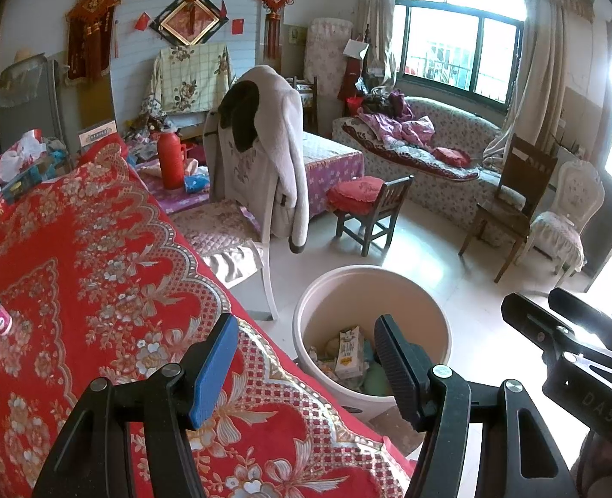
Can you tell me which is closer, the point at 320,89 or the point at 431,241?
the point at 431,241

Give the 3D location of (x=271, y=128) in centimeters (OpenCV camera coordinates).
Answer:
(-9.4, -32.7, 65.9)

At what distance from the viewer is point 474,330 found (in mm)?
1177

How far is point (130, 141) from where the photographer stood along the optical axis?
1.924m

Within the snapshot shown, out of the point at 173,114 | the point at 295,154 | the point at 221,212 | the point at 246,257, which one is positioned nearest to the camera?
the point at 295,154

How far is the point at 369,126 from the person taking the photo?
7.616 feet

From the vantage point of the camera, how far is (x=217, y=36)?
6.879 ft

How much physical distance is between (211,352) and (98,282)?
41.8 centimetres

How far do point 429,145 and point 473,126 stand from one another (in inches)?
21.11

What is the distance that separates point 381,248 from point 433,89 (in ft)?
7.768

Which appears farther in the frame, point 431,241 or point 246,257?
point 431,241

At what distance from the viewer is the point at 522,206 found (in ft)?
4.821

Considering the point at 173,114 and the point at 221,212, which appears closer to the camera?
the point at 221,212

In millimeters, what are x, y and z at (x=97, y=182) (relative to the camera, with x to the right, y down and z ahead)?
(-623, -203, 593)

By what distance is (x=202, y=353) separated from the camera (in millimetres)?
85

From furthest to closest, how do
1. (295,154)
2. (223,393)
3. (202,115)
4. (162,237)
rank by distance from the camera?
(202,115), (295,154), (162,237), (223,393)

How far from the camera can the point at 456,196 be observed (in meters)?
1.861

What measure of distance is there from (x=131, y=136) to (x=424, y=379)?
2750mm

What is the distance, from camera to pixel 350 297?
521 millimetres

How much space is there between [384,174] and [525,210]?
1.306m

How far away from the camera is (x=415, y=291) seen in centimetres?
46.2

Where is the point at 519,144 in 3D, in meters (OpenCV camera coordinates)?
(1.508, -0.751, 1.301)

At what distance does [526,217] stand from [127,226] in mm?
2164
